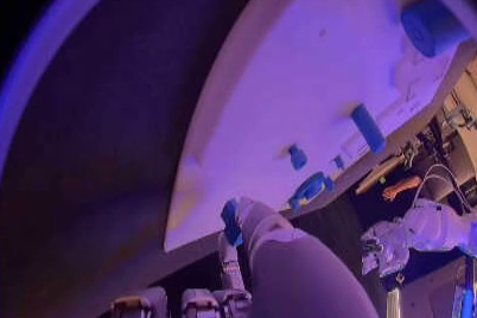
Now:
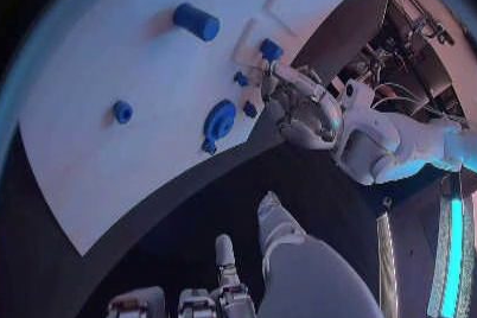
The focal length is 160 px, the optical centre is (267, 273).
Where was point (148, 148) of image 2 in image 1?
[267, 188]
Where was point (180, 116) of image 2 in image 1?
[297, 174]
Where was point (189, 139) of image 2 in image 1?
[287, 192]
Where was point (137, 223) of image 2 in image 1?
[211, 242]
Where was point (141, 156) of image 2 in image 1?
[261, 191]
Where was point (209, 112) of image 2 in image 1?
[309, 176]
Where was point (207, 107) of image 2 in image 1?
[310, 173]
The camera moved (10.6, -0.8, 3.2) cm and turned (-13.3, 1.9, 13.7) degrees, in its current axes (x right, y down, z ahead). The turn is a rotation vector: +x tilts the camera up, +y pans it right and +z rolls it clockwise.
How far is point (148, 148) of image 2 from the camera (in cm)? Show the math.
Match in image 1: (267, 188)
Lens distortion: too large to triangulate
Depth by eye ≈ 13.2 cm
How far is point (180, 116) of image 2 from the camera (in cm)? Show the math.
Match in image 1: (297, 174)
Lens distortion: too large to triangulate
Depth by eye ≈ 14.0 cm
